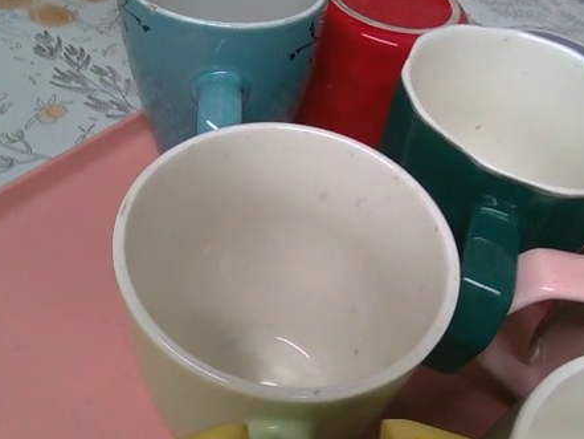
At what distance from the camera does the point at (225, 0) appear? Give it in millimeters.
240 millimeters.

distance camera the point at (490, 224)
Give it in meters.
0.139 meters.

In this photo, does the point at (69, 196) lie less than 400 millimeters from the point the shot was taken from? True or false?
True.

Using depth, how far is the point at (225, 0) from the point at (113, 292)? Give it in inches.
5.5 inches.

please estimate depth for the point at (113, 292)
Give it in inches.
8.7 inches.

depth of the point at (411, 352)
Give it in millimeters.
106 millimeters.

